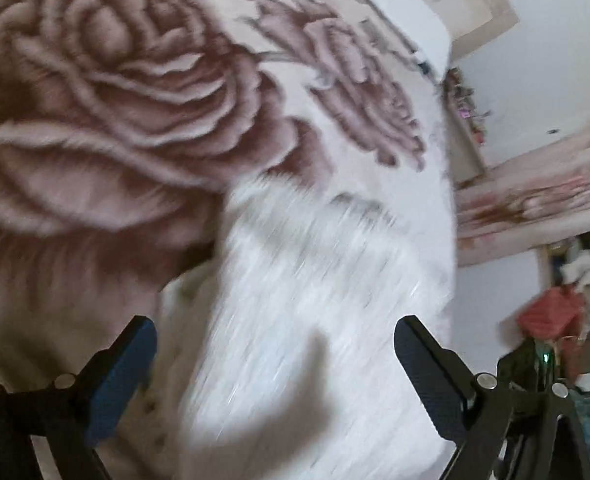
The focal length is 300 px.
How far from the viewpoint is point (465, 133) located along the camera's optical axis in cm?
121.1

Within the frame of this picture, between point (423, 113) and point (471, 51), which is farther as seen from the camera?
point (471, 51)

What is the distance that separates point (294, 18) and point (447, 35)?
99.2cm

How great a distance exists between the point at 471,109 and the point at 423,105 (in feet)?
2.69

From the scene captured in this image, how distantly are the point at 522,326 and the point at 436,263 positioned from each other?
0.88 m

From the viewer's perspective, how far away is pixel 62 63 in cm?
17.0

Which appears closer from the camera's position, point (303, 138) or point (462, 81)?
point (303, 138)

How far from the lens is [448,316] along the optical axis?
0.56 m

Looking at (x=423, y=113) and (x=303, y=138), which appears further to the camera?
(x=423, y=113)

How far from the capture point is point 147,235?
8.40 inches

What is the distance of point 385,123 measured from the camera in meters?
0.54

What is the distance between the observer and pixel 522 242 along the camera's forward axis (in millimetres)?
1120

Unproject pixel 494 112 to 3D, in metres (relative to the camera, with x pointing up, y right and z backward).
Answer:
(0.717, 1.153, -1.315)

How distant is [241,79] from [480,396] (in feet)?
1.19

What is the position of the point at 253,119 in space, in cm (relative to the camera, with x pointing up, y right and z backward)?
(13.5, -4.6, -31.4)

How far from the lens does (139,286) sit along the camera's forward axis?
7.91 inches

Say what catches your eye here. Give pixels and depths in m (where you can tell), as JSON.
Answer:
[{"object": "white fuzzy garment", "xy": [319, 315]}, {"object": "plush rose-print blanket", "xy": [85, 105], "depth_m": 0.186}]

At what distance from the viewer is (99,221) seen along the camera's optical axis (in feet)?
0.61
